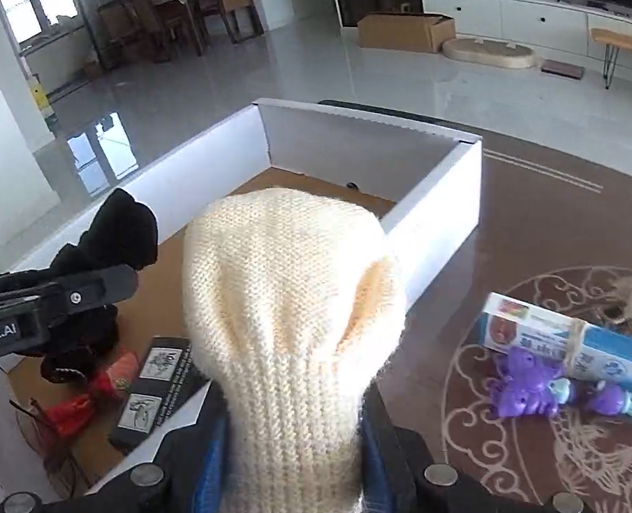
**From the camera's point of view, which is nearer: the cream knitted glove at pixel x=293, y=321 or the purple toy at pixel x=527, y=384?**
The cream knitted glove

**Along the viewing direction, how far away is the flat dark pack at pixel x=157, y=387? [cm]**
30.0 cm

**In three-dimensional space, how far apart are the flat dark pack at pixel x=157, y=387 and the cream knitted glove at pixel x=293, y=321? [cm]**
24.4 cm

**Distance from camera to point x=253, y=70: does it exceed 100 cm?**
Yes

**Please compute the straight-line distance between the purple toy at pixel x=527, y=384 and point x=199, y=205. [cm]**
42.9 cm

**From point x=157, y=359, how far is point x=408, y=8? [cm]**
332.3 cm

